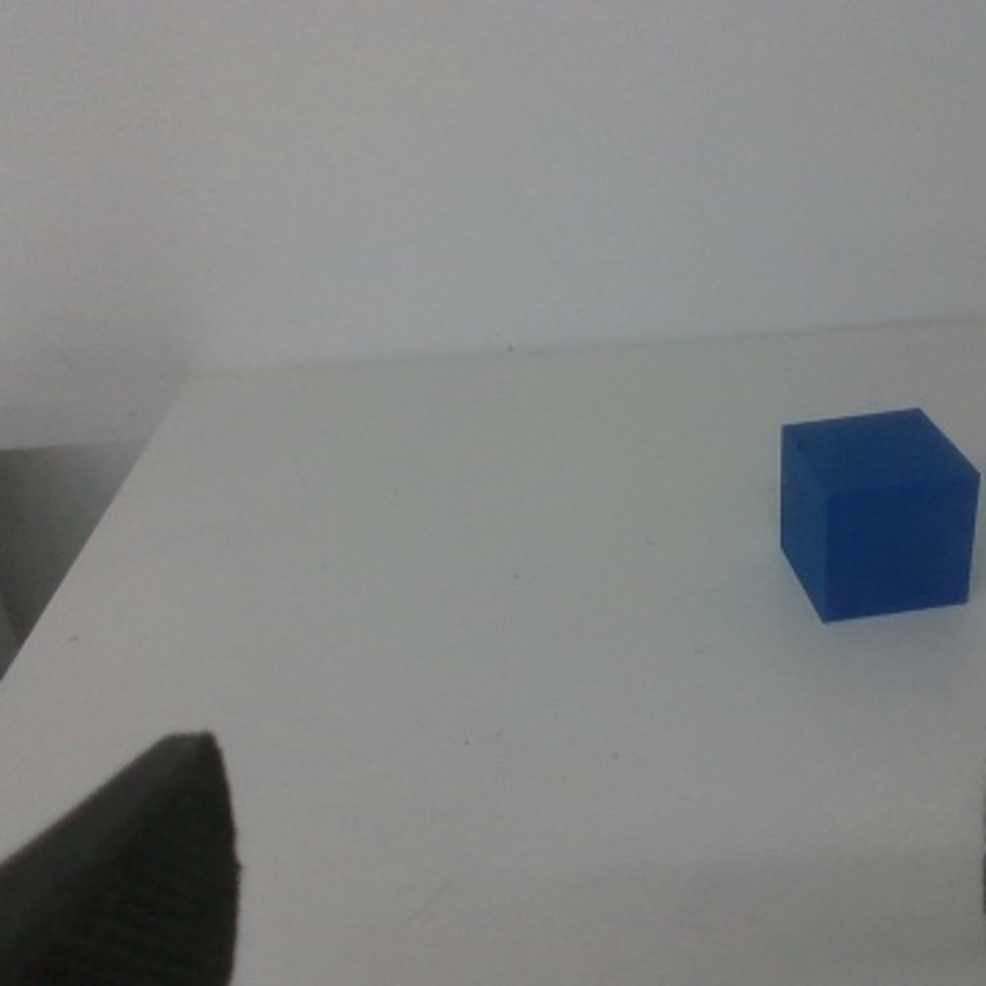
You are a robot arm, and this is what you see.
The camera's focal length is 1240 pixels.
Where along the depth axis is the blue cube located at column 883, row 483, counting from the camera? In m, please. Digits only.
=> 0.393
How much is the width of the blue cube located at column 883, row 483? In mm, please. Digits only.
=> 68
